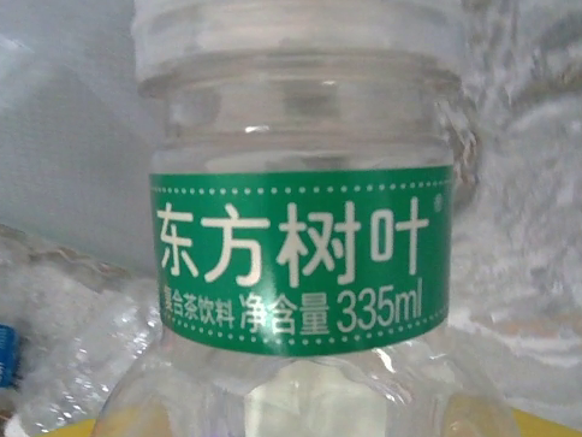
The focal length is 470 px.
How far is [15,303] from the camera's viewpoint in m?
0.408

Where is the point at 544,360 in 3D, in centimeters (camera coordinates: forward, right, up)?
(27.6, 15.3, -8.6)

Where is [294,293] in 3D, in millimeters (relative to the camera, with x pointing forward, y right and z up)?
(63, 0, -10)

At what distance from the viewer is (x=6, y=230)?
44.4cm

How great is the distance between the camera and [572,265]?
0.293m

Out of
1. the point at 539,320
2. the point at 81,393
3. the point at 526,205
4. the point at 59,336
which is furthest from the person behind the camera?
the point at 59,336

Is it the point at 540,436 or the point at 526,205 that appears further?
the point at 526,205

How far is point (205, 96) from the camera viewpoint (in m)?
0.067

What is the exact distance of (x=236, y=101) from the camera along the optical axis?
6.7 centimetres

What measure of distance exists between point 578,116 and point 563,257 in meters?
0.105

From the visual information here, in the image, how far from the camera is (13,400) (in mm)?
371

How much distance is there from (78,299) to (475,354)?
0.312m

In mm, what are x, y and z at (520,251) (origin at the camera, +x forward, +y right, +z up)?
(306, 150, -21)

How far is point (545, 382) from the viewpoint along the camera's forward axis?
0.891 feet

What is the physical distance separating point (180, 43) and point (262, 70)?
11 millimetres

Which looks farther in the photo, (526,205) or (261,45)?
(526,205)

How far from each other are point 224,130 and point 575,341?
0.948 feet

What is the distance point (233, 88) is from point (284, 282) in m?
0.028

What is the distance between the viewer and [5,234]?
443 millimetres

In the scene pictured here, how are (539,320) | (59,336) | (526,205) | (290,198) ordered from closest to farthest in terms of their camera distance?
(290,198), (539,320), (526,205), (59,336)

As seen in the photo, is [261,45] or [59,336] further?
[59,336]

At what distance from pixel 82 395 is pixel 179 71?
1.168 feet

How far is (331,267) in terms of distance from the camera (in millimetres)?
63
